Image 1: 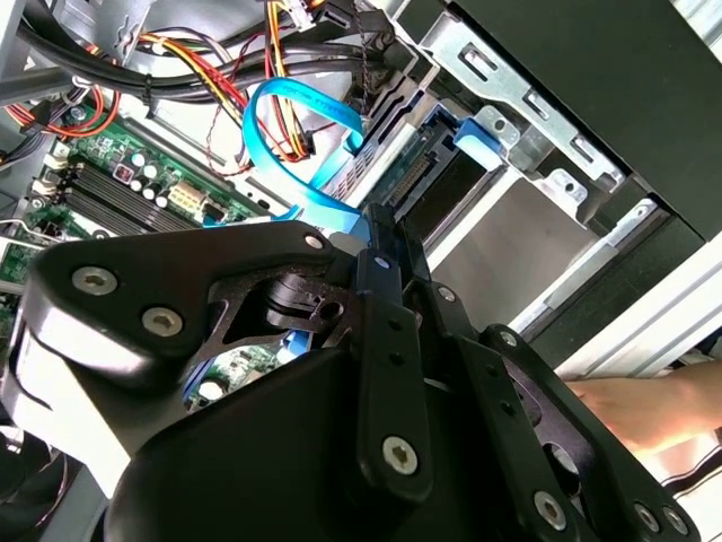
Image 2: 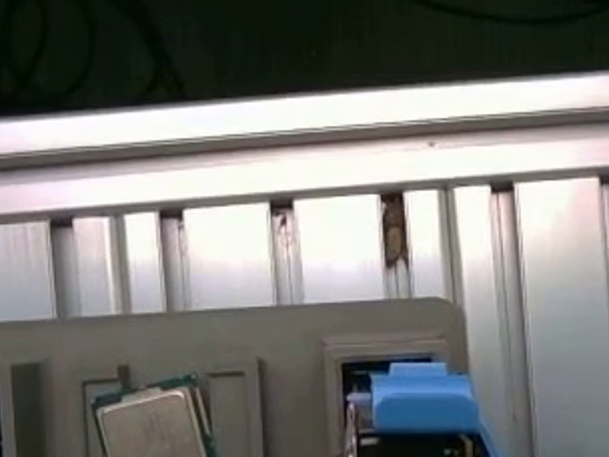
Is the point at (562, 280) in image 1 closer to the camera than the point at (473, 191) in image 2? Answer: Yes
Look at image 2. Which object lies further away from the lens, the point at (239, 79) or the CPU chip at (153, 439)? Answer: The point at (239, 79)
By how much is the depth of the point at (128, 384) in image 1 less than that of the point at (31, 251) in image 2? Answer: 23.1 cm
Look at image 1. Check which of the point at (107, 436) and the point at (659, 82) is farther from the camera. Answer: The point at (659, 82)
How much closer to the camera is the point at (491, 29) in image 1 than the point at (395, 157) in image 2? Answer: 17.2 cm
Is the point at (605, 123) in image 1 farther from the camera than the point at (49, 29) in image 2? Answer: No
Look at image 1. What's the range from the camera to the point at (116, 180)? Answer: 29.1 cm
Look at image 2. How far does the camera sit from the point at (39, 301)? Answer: 29.6 cm
